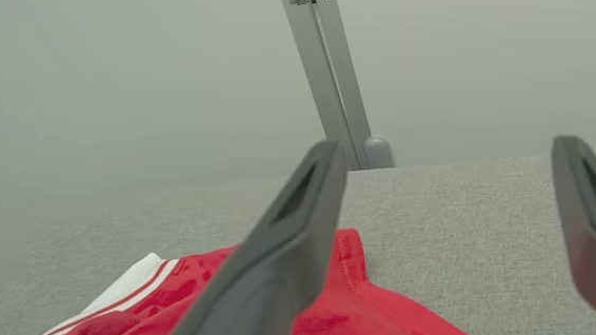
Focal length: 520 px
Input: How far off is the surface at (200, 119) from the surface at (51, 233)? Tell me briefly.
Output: I get 0.375 m.
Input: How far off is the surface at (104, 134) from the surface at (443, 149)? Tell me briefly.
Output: I get 0.574 m.
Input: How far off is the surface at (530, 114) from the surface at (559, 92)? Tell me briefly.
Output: I get 0.055 m.
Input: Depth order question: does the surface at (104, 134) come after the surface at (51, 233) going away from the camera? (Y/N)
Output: Y
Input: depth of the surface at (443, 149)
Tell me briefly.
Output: Depth: 0.801 m.
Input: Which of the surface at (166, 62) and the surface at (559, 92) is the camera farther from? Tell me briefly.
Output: The surface at (166, 62), by depth.
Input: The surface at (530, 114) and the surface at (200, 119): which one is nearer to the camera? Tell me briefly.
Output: Pretty sure it's the surface at (530, 114).
